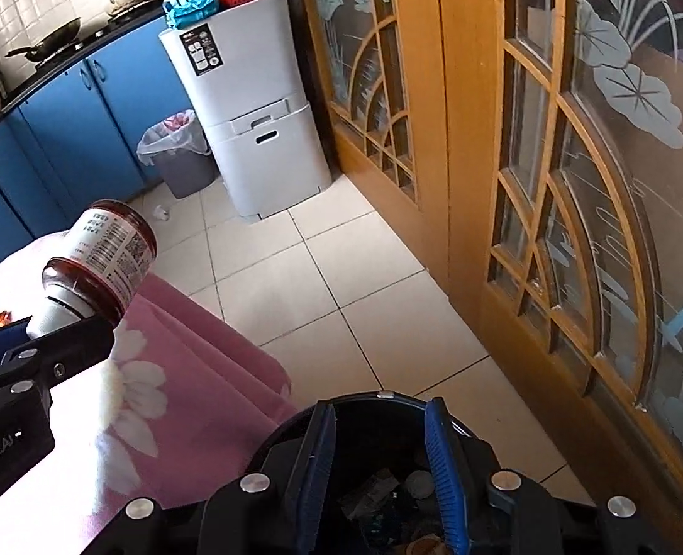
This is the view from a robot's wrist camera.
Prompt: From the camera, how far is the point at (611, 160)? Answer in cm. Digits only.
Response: 30.5

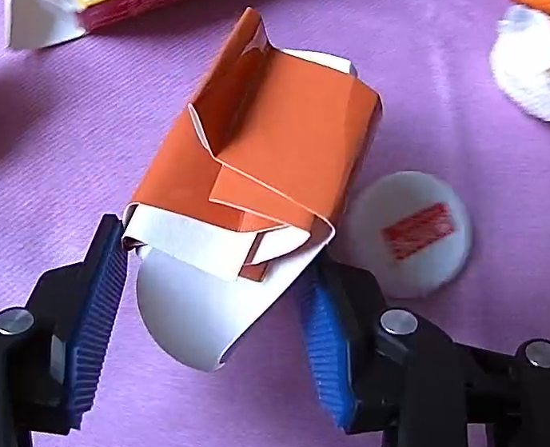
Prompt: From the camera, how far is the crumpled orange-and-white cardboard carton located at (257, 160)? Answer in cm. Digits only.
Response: 9.4

